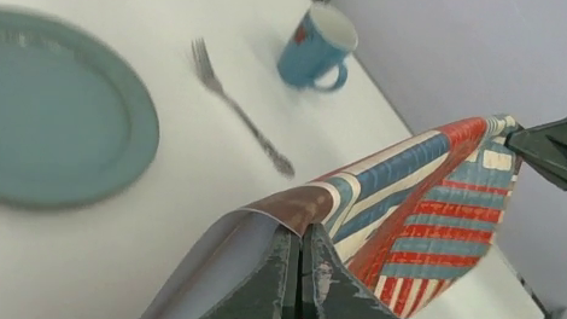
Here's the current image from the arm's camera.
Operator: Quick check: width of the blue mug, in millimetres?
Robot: 78 mm
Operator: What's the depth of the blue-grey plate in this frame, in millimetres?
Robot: 462 mm
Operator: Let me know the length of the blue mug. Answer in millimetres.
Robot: 116 mm
